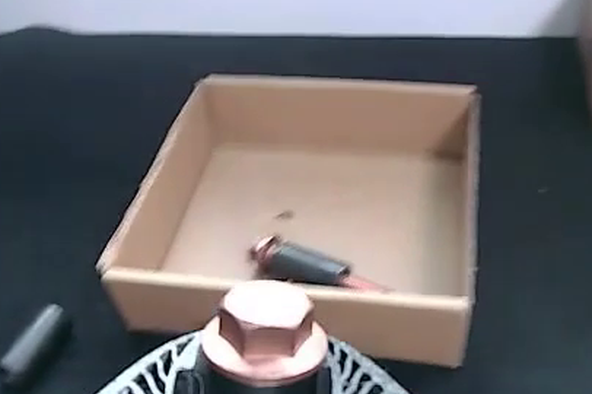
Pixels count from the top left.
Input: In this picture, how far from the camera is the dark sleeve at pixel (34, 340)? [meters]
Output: Approx. 0.318 meters
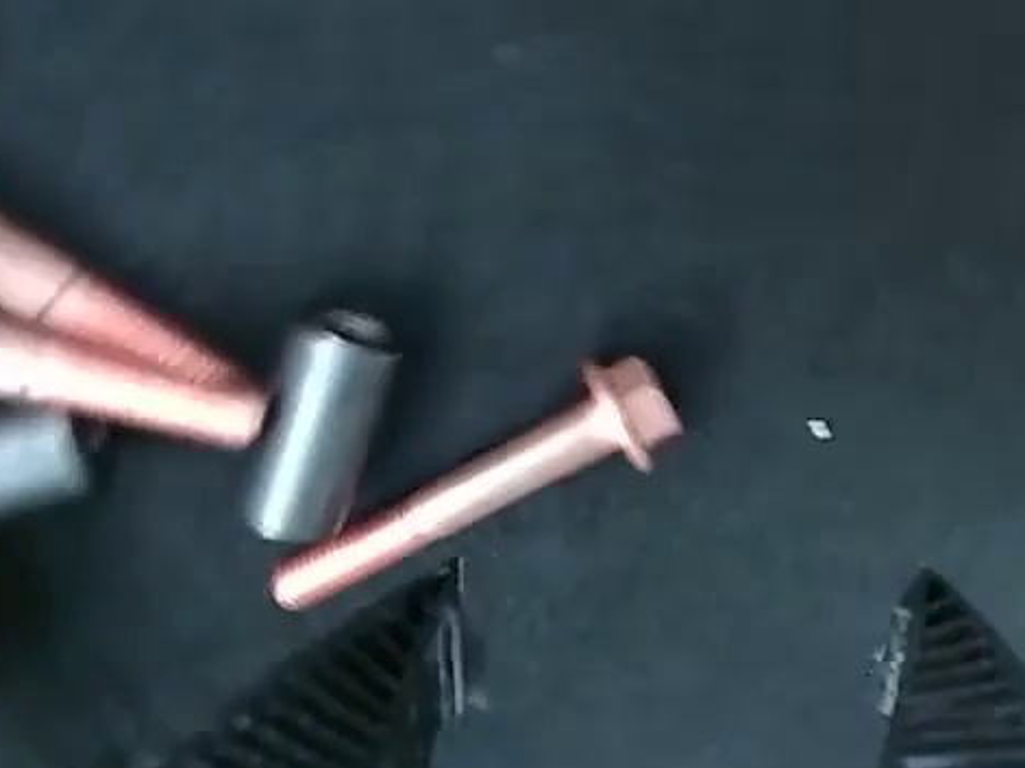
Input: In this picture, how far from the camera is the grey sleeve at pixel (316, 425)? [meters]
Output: Approx. 0.161 meters
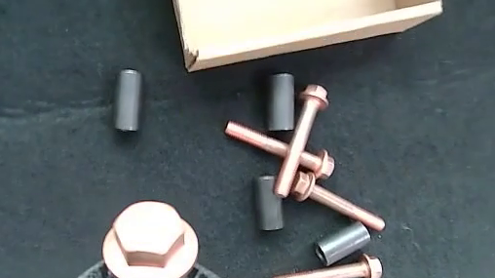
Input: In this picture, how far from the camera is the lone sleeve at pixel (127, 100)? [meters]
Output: Approx. 0.274 meters
